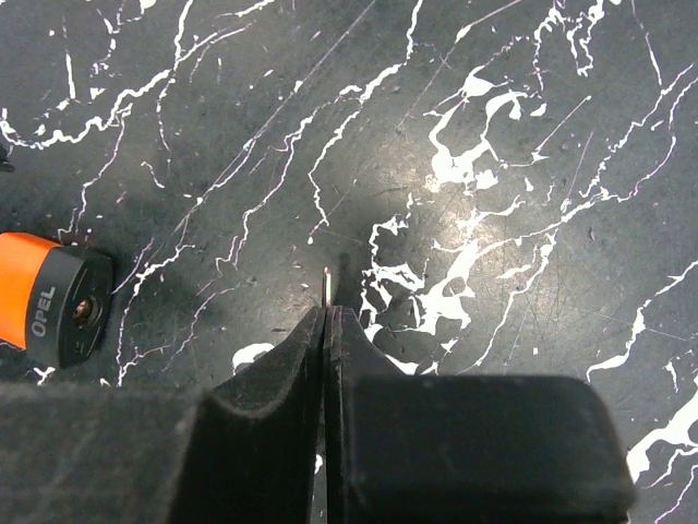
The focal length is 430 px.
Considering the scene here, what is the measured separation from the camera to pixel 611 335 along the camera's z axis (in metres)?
0.16

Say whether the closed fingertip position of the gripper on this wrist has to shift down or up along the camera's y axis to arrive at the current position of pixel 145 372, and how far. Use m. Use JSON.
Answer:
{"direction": "down", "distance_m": 0.029}

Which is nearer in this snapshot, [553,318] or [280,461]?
[280,461]

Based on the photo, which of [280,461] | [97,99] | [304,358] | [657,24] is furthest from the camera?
[97,99]

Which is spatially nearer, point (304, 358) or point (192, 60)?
point (304, 358)

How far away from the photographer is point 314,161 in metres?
0.16

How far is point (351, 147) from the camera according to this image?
162 mm

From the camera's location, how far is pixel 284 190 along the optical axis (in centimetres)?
16.7

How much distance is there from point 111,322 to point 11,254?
0.145ft

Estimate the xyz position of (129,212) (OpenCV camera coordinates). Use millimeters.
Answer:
(-91, -22, 175)

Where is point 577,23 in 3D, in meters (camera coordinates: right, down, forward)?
(0.080, -0.085, 0.149)

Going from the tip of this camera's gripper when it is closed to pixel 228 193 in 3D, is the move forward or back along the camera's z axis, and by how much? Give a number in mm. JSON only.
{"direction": "forward", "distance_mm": 20}

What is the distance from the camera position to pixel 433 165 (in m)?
0.16

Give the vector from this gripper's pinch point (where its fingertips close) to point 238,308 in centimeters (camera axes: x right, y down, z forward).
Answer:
(-3.7, 0.0, 2.5)

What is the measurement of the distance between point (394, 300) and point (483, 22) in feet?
0.35

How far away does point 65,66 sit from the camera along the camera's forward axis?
0.17 m

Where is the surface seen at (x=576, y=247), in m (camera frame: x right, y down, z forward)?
(0.083, -0.007, 0.157)

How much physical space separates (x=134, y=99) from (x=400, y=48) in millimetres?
106

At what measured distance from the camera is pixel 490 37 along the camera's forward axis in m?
0.15

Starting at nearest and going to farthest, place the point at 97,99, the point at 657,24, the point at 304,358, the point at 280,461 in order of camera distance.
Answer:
1. the point at 280,461
2. the point at 304,358
3. the point at 657,24
4. the point at 97,99

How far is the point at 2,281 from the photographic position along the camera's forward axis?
161 millimetres

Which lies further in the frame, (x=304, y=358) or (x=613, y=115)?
(x=613, y=115)

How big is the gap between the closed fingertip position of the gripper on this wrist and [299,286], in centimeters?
2.5

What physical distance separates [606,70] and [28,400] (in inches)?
7.17

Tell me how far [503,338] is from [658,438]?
2.69 inches

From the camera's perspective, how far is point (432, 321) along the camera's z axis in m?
0.17

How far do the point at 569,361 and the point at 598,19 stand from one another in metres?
0.12
